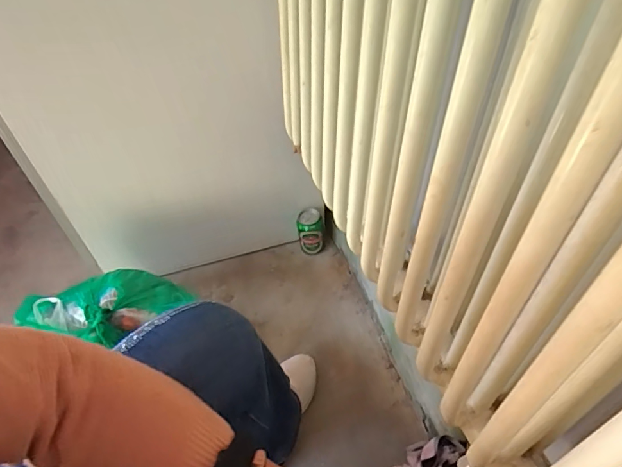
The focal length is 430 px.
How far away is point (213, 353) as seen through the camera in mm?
403

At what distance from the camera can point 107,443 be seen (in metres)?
0.309

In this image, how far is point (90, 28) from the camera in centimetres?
52.3

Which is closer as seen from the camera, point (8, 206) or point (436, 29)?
point (436, 29)

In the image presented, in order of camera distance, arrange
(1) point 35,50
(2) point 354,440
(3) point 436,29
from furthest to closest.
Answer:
(2) point 354,440, (1) point 35,50, (3) point 436,29

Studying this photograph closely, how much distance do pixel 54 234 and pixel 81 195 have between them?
1.434 feet

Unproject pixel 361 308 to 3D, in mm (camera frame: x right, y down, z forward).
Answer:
(116, 174, 993)

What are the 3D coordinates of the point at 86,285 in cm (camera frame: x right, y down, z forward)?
(-42.5, 9.8, 81.3)

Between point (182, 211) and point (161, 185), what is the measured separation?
0.281ft

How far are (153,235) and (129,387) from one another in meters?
0.744

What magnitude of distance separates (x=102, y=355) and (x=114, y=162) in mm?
635

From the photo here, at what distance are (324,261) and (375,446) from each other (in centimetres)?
45.3

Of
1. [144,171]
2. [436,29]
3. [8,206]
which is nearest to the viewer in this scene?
[436,29]

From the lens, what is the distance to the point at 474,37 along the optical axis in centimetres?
26.4

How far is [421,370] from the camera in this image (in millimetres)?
464

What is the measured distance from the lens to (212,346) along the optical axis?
0.405m

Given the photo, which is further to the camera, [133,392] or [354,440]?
[354,440]

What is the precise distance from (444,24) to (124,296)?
2.297 feet

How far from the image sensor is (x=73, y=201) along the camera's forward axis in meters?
0.936

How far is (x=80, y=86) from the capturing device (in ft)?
2.211

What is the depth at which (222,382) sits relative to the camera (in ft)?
1.347

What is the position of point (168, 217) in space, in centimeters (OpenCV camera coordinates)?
(-33.4, -3.8, 100.4)

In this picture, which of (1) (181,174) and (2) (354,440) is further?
(1) (181,174)
